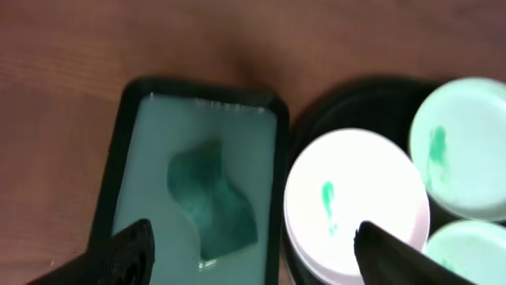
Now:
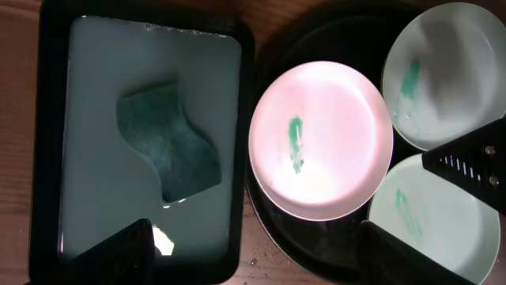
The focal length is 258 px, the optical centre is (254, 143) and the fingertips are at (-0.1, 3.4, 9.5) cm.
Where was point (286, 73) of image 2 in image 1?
[318, 140]
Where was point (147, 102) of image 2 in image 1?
[195, 163]
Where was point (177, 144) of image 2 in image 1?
[218, 203]
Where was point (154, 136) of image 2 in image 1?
[198, 195]
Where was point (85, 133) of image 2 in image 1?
[138, 190]
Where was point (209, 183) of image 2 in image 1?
[245, 242]
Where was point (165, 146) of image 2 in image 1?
[207, 204]
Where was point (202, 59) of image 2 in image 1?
[242, 128]
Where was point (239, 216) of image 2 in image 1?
[274, 281]
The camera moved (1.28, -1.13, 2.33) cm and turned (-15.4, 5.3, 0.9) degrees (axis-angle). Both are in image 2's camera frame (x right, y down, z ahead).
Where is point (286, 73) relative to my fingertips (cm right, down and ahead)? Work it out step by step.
Match in image 1: (318, 140)
Lens distortion: small
Without the rotation = (318, 140) rotated by (15.4, -5.3, -0.9) degrees = (294, 69)
Disparity in x = 294 − 286 = 8 px, too small to triangulate
Depth by eye ≈ 28.9 cm
Right of the camera = (x − centre x) × depth ÷ focal length = (286 − 254) × 28.9 ÷ 258 = 3.6 cm
Down from the camera = (y − centre y) × depth ÷ focal length = (73 − 143) × 28.9 ÷ 258 = -7.8 cm
From the fingertips = (right, down, depth) − fingertips = (3.6, -7.8, 28.9) − (-0.1, 3.4, 9.5) = (3.7, -11.2, 19.4) cm
If I closed now, would that point be between the fingertips? no
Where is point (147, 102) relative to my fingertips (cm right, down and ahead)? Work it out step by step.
Match in image 1: (195, 163)
Lens distortion: small
Without the rotation = (195, 163) rotated by (15.4, -5.3, -0.9) degrees = (168, 94)
Disparity in x = 168 − 147 = 21 px
Pixels from centre = 168 − 254 = -86 px
Depth = (focal length × move right − pixels from centre × move ahead) ÷ disparity = (258 × 1.28 − (-86) × 2.33) ÷ 21 = (330.24 − (-200.38)) ÷ 21 = 530.62 ÷ 21 = 25.3 cm
Right of the camera = (x − centre x) × depth ÷ focal length = (147 − 254) × 25.3 ÷ 258 = -10.5 cm
Down from the camera = (y − centre y) × depth ÷ focal length = (102 − 143) × 25.3 ÷ 258 = -4.0 cm
From the fingertips = (right, down, depth) − fingertips = (-10.5, -4.0, 25.3) − (-0.1, 3.4, 9.5) = (-10.4, -7.4, 15.8) cm
If I closed now, would that point be between the fingertips? no
